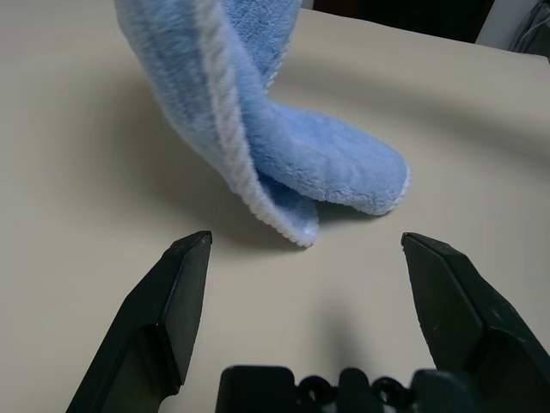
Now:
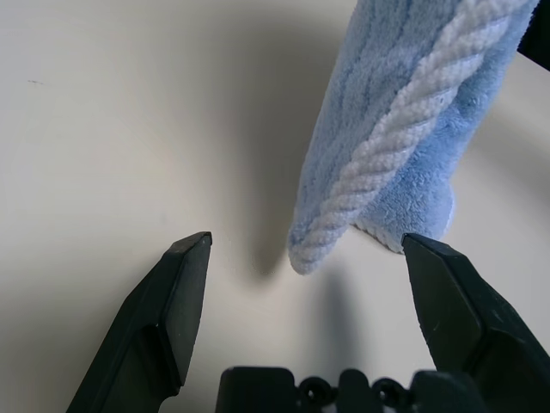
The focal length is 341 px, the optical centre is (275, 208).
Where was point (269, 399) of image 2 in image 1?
on the gripper
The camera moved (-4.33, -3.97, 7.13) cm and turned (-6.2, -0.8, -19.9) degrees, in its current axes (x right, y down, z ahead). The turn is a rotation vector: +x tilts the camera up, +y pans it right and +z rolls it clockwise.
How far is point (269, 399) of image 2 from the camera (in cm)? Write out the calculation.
Same point in image 1: it moves with the camera, so can't triangulate
Depth by eye ≈ 5.8 cm
